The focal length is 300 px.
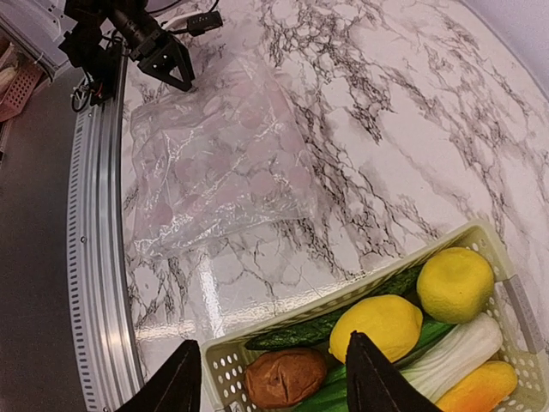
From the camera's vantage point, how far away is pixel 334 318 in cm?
27.5

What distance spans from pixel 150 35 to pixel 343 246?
0.400 m

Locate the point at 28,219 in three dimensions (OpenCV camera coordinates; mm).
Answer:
(-513, 33, 492)

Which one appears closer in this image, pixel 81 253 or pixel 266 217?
pixel 266 217

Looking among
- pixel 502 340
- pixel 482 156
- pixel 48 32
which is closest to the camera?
pixel 502 340

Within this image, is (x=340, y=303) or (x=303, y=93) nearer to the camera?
(x=340, y=303)

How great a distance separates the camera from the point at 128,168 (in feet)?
1.470

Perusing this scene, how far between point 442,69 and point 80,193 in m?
0.640

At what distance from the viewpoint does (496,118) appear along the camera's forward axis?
1.048 feet

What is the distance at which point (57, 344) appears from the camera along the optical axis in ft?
1.237

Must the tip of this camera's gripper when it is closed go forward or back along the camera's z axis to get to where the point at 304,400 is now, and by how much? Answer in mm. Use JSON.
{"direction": "forward", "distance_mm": 140}

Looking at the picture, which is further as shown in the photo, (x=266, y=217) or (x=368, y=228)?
(x=266, y=217)

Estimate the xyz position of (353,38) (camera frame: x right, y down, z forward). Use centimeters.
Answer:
(14.2, -27.3, 42.3)

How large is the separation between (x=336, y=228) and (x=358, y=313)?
120 mm

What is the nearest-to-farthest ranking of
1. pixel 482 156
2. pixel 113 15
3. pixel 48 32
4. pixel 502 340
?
1. pixel 502 340
2. pixel 482 156
3. pixel 113 15
4. pixel 48 32

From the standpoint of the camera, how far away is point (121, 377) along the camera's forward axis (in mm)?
335

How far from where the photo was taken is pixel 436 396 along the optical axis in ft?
0.655

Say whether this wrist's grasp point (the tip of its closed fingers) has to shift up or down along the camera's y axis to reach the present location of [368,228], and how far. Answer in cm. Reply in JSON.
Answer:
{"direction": "up", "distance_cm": 2.4}

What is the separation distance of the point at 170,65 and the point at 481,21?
1.871 ft

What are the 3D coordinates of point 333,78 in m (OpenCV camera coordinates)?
(0.097, -0.185, 0.404)

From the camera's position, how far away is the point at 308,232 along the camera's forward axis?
1.118 feet

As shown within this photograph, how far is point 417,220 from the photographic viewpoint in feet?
1.022

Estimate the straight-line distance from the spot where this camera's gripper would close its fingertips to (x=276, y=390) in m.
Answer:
0.180

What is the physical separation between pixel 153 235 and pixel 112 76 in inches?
15.90

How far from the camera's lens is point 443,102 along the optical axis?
34.8cm

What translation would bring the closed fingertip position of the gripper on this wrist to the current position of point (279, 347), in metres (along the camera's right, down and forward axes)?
(0.011, 0.097, 0.190)

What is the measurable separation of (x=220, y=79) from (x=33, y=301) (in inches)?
21.24
